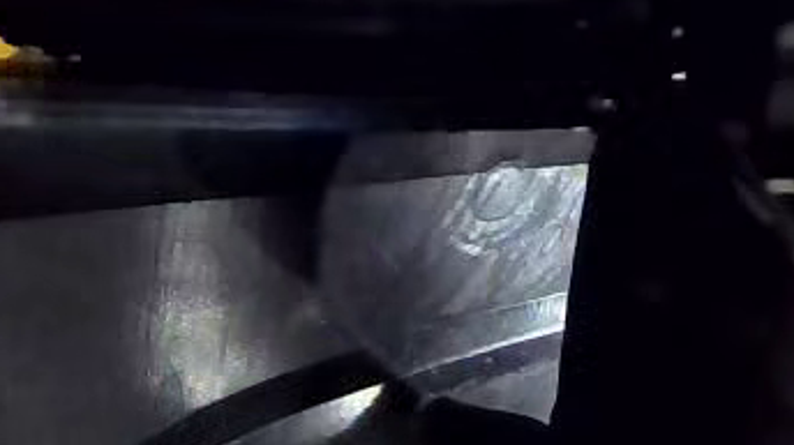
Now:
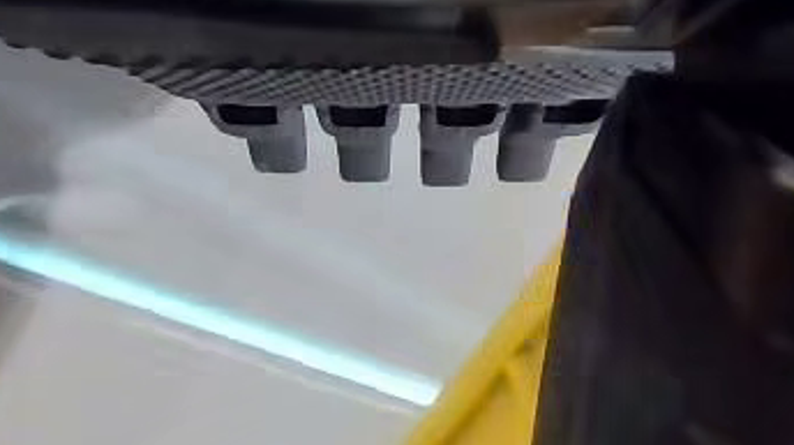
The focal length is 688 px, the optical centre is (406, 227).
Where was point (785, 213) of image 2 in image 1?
on the gripper
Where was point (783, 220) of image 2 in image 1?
on the gripper
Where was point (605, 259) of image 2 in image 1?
on the gripper
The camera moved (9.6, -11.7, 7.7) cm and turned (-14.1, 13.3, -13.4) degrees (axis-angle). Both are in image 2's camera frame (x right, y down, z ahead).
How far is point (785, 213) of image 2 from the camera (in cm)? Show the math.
Match in image 1: it moves with the camera, so can't triangulate
Estimated depth ≈ 4.6 cm
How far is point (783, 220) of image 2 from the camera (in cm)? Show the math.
Match in image 1: it moves with the camera, so can't triangulate
Estimated depth ≈ 4.6 cm
